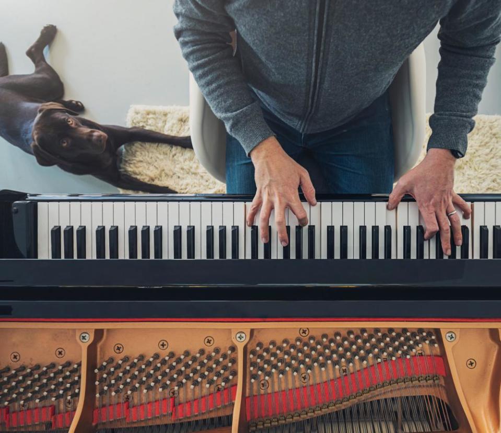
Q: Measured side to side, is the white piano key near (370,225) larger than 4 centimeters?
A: No.
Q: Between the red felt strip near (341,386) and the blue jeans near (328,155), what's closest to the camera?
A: The red felt strip.
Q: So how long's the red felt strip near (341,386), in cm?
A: 42.0 centimeters.
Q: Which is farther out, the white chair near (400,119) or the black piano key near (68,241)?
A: The white chair.
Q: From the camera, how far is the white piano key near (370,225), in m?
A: 0.965 meters.
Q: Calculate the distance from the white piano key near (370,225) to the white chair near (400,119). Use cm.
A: 41.3 centimeters.
